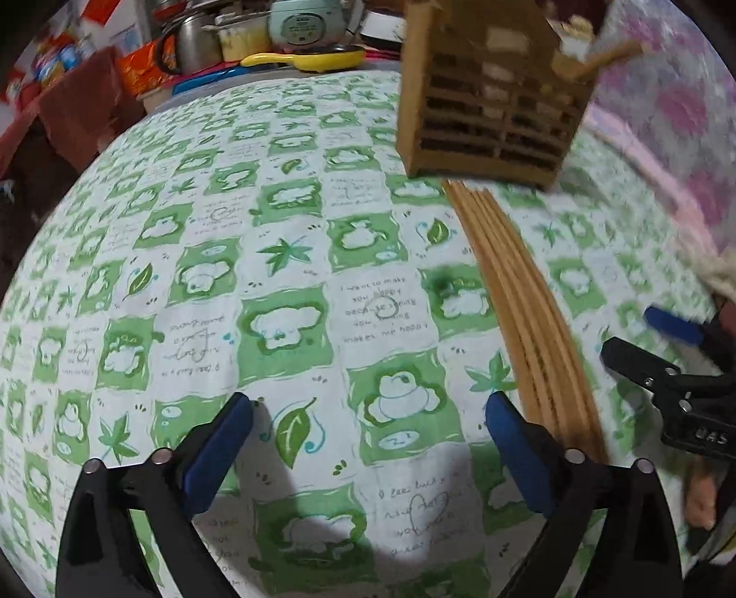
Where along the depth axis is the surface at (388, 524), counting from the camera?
8.6cm
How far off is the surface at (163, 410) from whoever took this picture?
10.1cm
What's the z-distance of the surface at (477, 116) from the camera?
16.6cm
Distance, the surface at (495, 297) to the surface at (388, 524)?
12.1cm
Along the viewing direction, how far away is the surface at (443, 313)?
14.0cm
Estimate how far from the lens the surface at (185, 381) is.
11.1cm
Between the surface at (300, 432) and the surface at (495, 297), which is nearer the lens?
the surface at (300, 432)
